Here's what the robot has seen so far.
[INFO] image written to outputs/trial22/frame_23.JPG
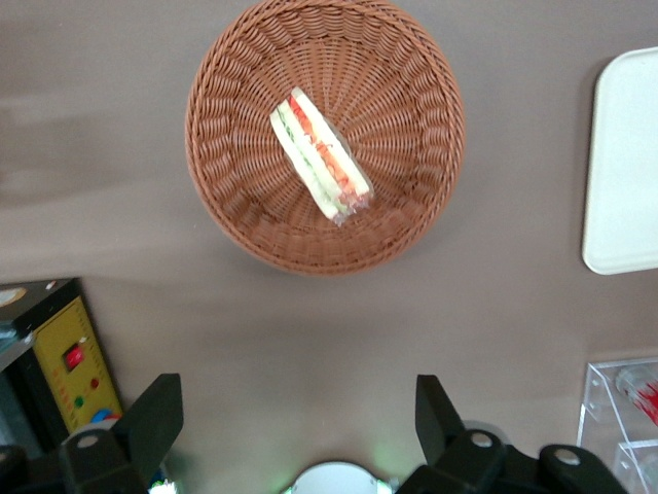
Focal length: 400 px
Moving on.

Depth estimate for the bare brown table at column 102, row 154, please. 47.3 centimeters or so.
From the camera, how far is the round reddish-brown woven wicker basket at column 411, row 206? Somewhere near 46.3 centimeters.
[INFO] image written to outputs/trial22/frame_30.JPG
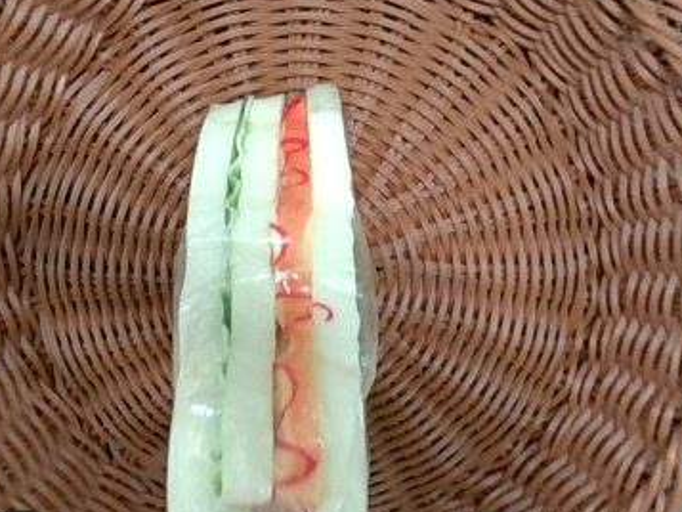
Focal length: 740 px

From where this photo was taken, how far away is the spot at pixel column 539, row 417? The depth is 28.5 centimeters.
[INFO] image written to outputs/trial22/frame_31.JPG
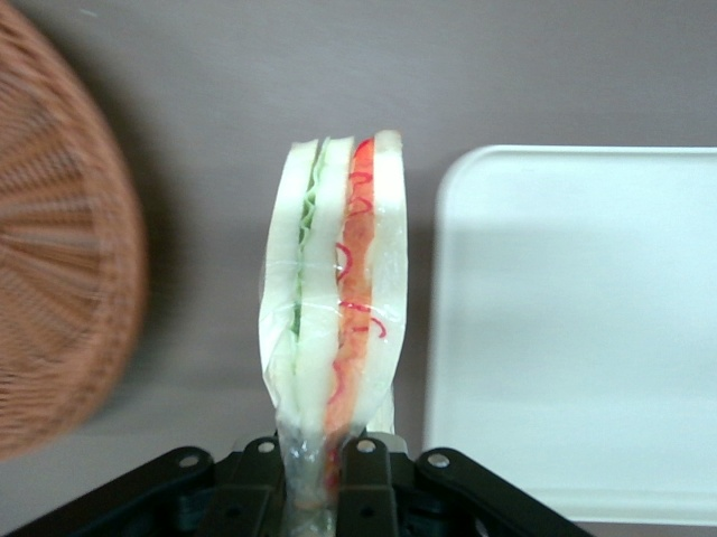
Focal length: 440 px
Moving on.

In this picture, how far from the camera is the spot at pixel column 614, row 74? It's roughly 25.1 centimeters from the lens.
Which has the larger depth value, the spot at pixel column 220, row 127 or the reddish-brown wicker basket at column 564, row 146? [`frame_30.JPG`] I'd go with the reddish-brown wicker basket at column 564, row 146.
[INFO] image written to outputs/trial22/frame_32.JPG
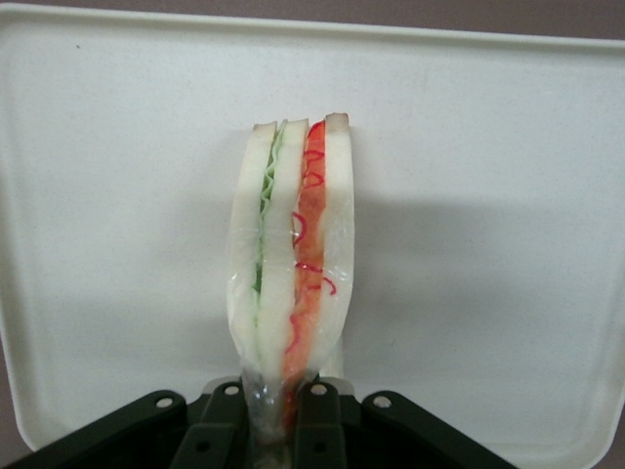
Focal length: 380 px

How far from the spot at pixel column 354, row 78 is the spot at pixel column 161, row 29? 10.0 centimeters
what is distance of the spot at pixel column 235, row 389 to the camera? Its depth is about 11.8 centimeters.
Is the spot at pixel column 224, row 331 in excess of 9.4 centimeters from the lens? Yes.
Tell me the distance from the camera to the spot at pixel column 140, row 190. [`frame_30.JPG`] Close to 27.1 centimeters.
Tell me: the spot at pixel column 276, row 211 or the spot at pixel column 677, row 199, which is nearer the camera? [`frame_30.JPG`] The spot at pixel column 276, row 211 is closer.
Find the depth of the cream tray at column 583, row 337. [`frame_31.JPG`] Approximately 29.1 centimeters.
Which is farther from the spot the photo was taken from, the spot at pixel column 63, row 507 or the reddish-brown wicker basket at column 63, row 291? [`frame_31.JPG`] I'd go with the reddish-brown wicker basket at column 63, row 291.
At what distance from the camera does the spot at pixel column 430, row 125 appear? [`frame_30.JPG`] Around 27.0 centimeters.
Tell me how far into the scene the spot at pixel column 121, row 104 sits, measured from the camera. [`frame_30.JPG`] About 26.8 centimeters from the camera.
